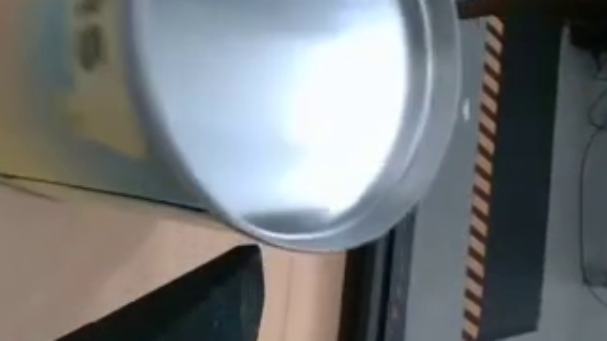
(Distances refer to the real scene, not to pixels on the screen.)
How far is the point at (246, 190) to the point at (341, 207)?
2 centimeters
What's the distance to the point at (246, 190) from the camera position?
10 centimeters
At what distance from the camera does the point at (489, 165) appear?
179 centimeters
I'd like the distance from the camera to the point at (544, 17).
198 centimeters
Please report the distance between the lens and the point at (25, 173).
16 centimeters
